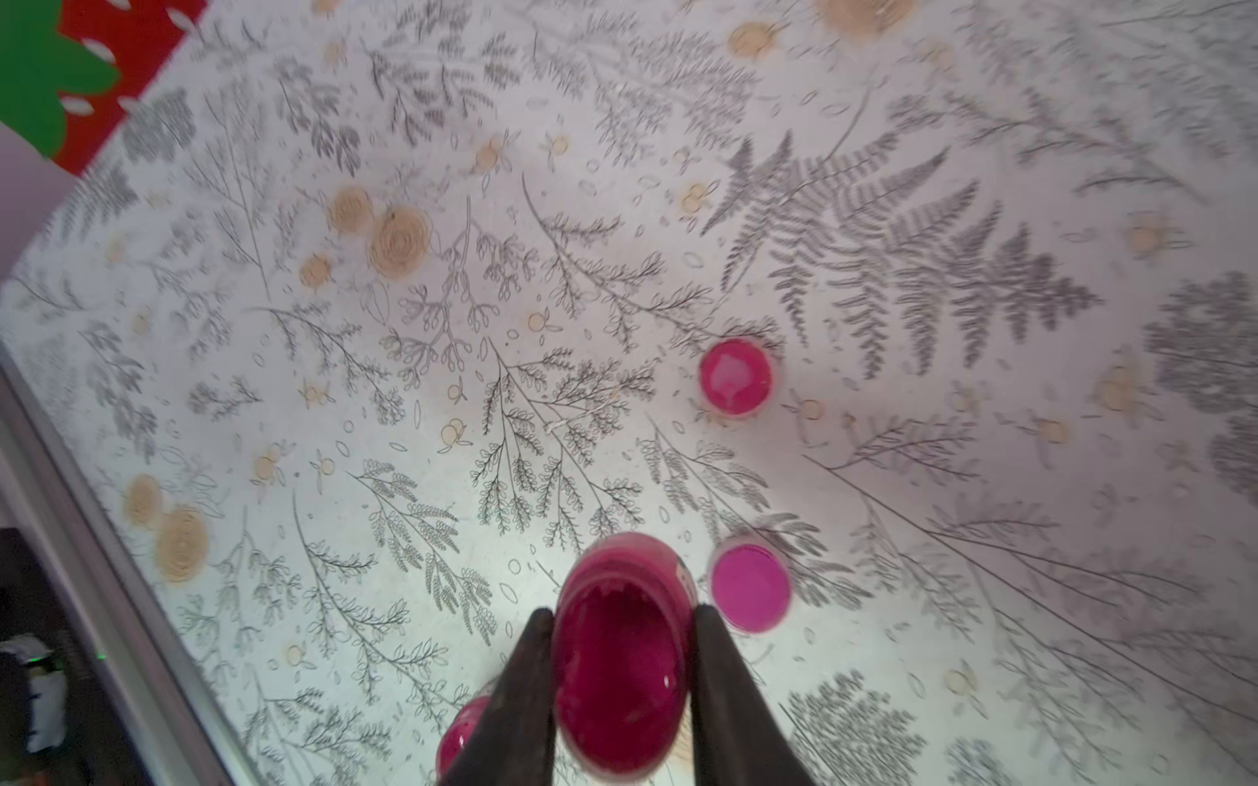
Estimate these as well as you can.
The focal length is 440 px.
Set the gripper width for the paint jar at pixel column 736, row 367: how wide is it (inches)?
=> Somewhere near 1.3 in.
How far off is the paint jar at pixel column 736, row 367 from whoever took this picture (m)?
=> About 0.186 m from the camera.
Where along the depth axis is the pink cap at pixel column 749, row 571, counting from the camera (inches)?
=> The depth is 6.9 in.
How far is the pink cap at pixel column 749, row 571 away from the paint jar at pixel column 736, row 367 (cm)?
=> I get 7.7 cm.
